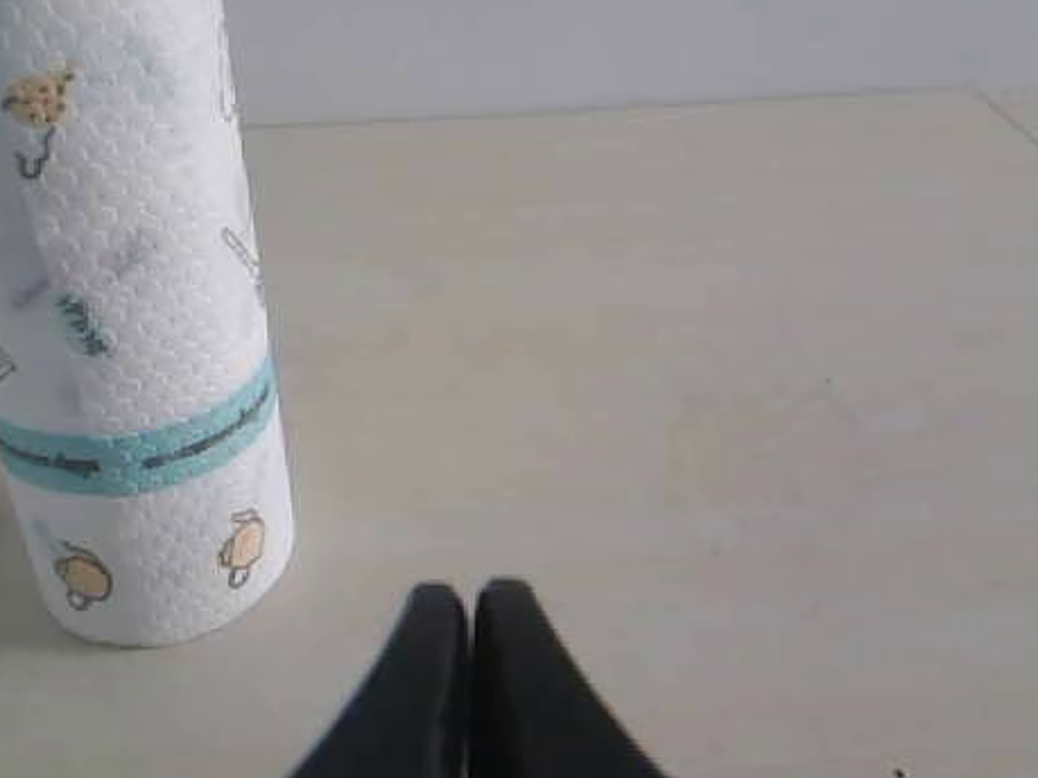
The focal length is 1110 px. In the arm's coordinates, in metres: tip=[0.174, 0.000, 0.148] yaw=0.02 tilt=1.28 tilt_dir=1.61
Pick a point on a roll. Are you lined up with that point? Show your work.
Roll: at (98, 254)
Going straight down, the gripper lands: below the image
Error right in the image ≈ -0.092 m
Error up in the image ≈ 0.155 m
Image right, in the arm's axes = (cos(yaw), sin(yaw)) = (cos(0.02), sin(0.02)) = (1.000, 0.020)
Image up, in the arm's axes = (-sin(yaw), cos(yaw)) = (-0.020, 1.000)
Move = error right × image right + error up × image up = -0.092 × (1.000, 0.020) + 0.155 × (-0.020, 1.000) = (-0.095, 0.153) m
Goal = tip + move = (0.174, 0.000) + (-0.095, 0.153) = (0.079, 0.153) m
Length of the move = √((-0.095)² + 0.153²) = 0.180 m
Lined up (within 0.02 m)? 0.180 ≥ 0.02, so no
